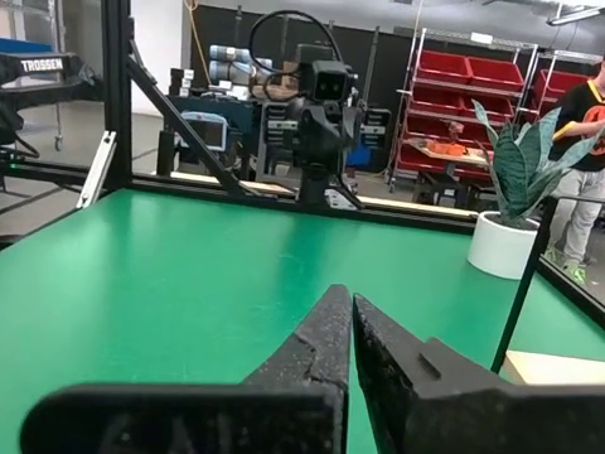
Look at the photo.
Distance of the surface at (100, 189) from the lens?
71.9 cm
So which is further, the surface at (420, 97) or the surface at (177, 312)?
the surface at (420, 97)
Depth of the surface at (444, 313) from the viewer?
47.5 cm
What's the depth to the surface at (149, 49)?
349.3 cm
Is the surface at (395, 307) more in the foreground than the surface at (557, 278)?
yep
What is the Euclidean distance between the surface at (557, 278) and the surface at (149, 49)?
372.7 cm
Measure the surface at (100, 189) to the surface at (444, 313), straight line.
60.2 cm
